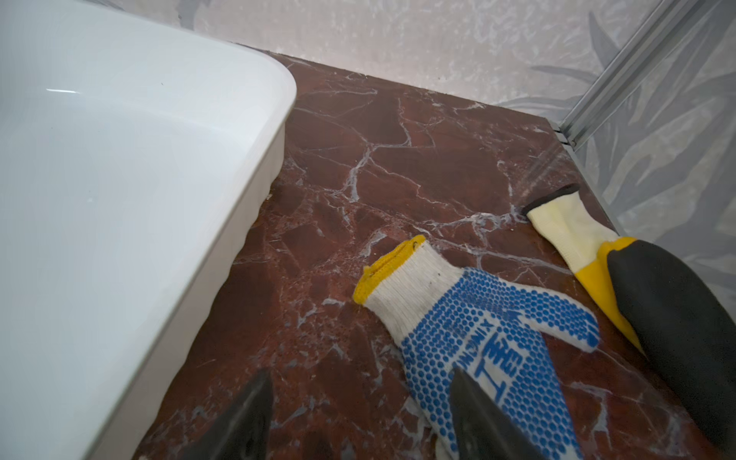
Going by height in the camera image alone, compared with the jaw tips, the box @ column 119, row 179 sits higher.
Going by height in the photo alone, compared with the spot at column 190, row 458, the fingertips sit higher.
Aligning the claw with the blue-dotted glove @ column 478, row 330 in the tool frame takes 3.0 inches to the right and 1.6 inches down.
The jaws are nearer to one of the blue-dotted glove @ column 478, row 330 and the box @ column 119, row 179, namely the blue-dotted glove.
